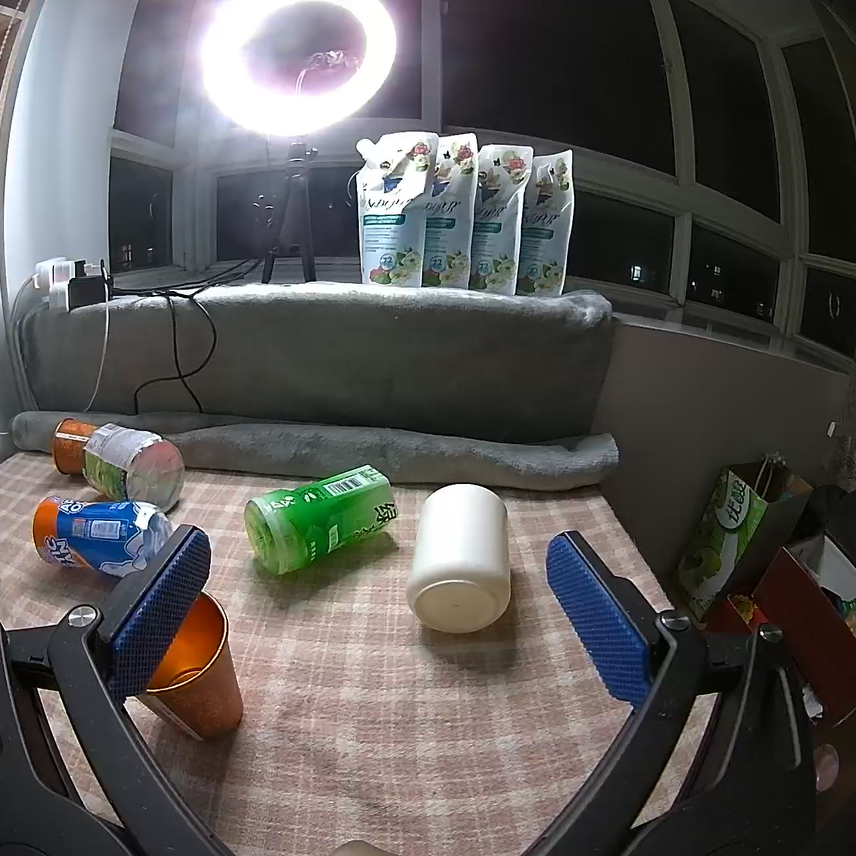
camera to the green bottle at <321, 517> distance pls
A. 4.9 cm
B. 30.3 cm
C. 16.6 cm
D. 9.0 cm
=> B
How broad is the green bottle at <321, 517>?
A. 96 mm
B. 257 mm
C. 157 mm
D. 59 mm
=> D
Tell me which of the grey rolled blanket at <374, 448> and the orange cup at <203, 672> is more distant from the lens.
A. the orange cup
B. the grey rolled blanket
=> B
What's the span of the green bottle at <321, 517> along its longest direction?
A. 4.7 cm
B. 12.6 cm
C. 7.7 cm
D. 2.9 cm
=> B
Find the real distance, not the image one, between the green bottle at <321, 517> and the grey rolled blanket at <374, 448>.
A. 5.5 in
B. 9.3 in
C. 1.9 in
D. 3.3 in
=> A
